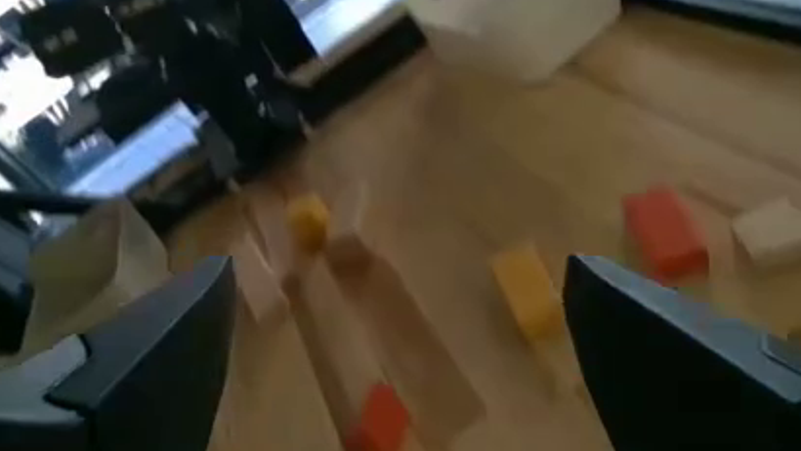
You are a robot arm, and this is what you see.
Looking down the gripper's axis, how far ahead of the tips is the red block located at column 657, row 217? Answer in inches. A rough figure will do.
10 in more.
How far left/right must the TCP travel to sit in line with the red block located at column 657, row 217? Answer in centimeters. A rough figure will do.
Best guess: 17 cm to the right.
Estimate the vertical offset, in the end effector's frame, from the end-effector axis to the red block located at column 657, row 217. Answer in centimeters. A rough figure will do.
Go 10 cm down.
